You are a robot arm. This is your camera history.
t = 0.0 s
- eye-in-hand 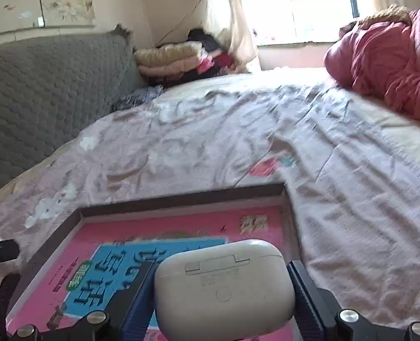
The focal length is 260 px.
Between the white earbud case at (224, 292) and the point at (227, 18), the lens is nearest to the white earbud case at (224, 292).
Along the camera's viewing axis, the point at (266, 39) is 2.967 m out.
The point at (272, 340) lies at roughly 0.142 m from the camera.
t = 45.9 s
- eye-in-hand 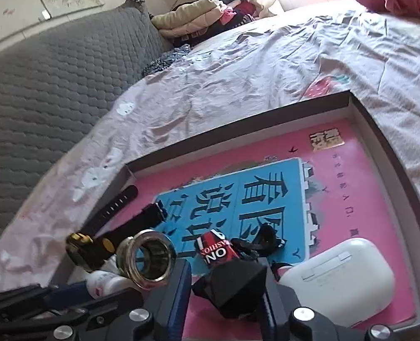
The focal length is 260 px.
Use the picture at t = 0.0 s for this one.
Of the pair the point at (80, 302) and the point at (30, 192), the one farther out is the point at (30, 192).
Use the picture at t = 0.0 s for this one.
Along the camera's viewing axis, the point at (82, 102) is 1.174 m out.
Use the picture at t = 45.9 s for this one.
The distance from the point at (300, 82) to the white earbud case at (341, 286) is 0.348 m.
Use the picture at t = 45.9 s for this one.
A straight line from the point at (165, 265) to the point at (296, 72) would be 0.389 m long.
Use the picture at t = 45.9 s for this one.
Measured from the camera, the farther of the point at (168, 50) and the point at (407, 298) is the point at (168, 50).
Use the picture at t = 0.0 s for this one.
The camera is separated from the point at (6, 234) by 0.374 m.
